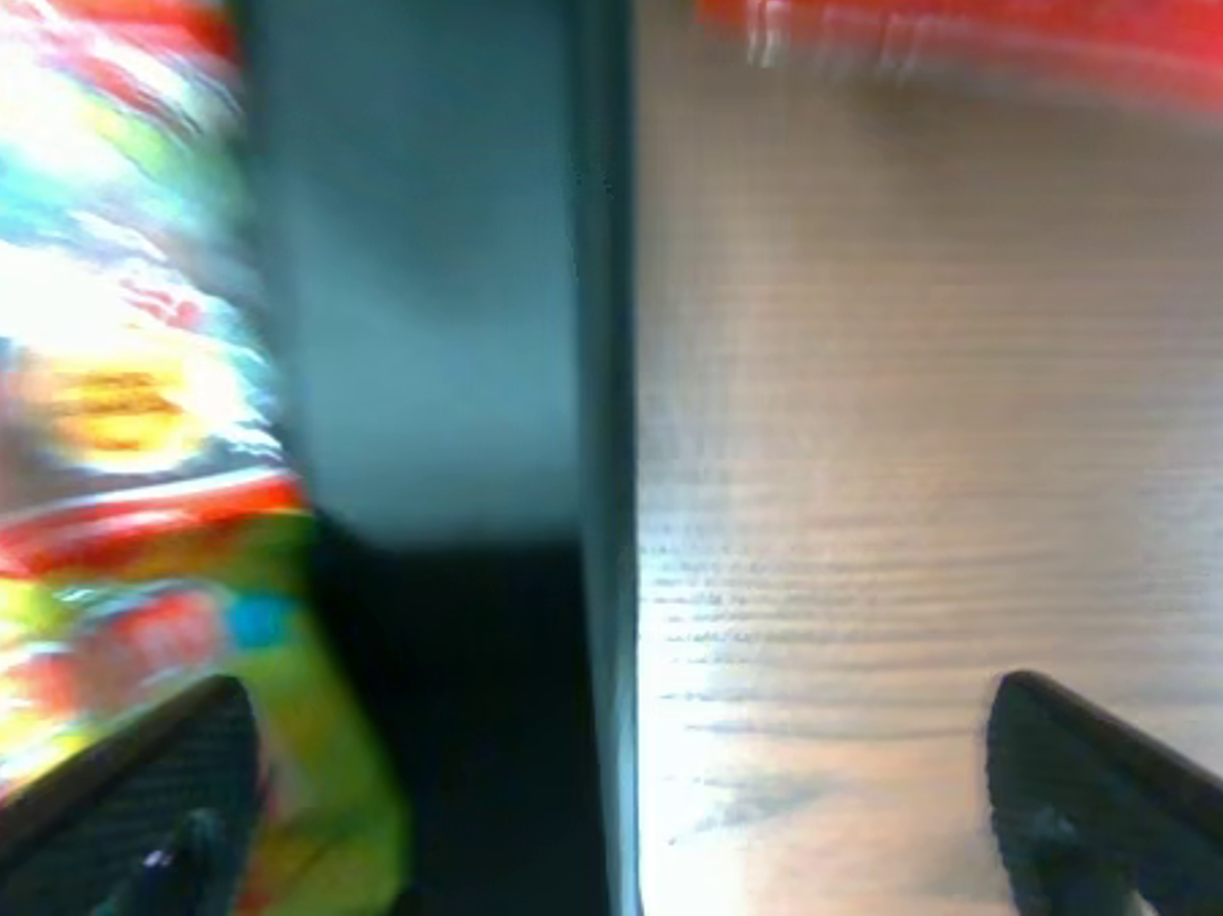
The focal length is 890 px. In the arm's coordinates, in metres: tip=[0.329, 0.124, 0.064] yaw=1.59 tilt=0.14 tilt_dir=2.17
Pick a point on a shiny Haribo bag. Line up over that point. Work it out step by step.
Shiny Haribo bag: at (28, 517)
Spot straight below the gripper: (562, 467)
Error right in the picture ≈ -0.082 m
Error up in the picture ≈ 0.007 m (measured parallel to the ground, though from here the point appears below the landing spot)
Picture right, in the arm's axes = (cos(yaw), sin(yaw)) = (cos(1.59), sin(1.59)) = (-0.019, 1.000)
Picture up, in the arm's axes = (-sin(yaw), cos(yaw)) = (-1.000, -0.019)
Move = error right × picture right + error up × picture up = -0.082 × (-0.019, 1.000) + 0.007 × (-1.000, -0.019) = (-0.005, -0.082) m
New position = tip + move = (0.329, 0.124) + (-0.005, -0.082) = (0.324, 0.042) m
Length of the move = √((-0.005)² + (-0.082)²) = 0.082 m
Lined up before moving (within 0.02 m)? 0.082 ≥ 0.02, so no
